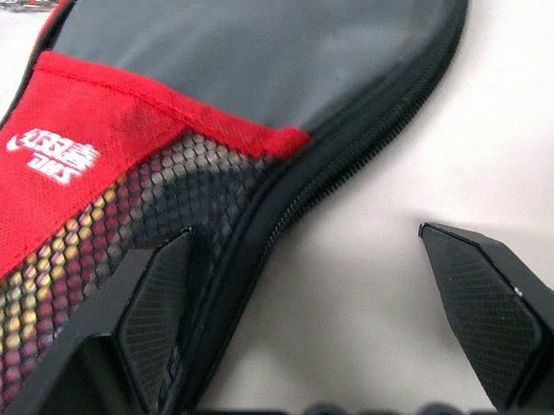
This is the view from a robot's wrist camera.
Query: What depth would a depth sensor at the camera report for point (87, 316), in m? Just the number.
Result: 0.061
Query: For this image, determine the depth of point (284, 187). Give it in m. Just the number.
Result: 0.104
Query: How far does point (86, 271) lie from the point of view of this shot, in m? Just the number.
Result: 0.101
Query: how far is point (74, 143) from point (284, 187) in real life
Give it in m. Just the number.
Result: 0.078
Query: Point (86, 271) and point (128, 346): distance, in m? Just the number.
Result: 0.050
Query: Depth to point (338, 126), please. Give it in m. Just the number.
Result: 0.106
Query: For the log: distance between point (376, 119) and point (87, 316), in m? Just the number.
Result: 0.096
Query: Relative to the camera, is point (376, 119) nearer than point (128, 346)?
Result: no
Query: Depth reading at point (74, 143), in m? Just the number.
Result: 0.121
